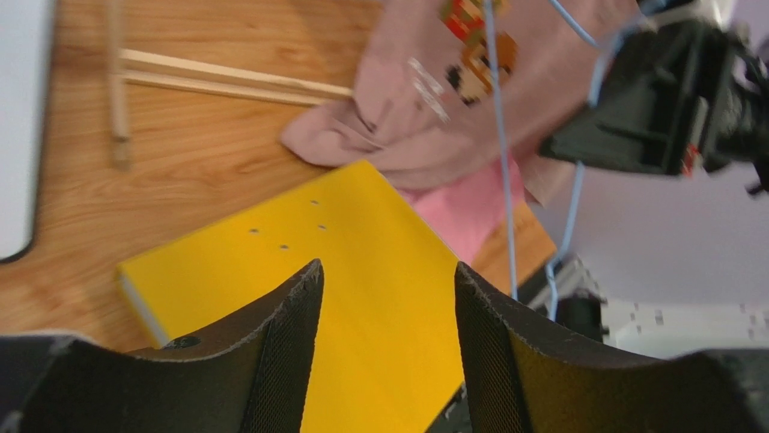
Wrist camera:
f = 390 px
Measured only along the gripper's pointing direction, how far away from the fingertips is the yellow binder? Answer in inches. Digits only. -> 1.7
